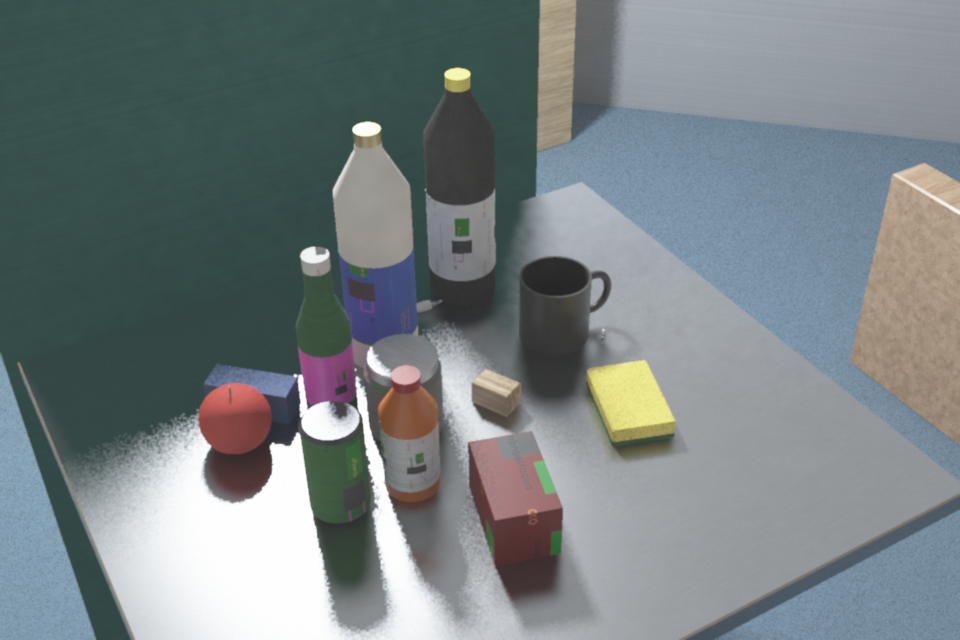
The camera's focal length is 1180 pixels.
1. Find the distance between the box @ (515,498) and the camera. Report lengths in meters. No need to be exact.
1.2
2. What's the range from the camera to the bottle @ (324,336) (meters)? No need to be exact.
1.3
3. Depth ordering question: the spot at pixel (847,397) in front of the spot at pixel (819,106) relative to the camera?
yep
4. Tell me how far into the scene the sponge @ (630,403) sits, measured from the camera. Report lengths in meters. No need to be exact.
1.4
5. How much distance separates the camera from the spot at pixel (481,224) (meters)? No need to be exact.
1.5
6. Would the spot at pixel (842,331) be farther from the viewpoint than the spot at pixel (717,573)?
yep
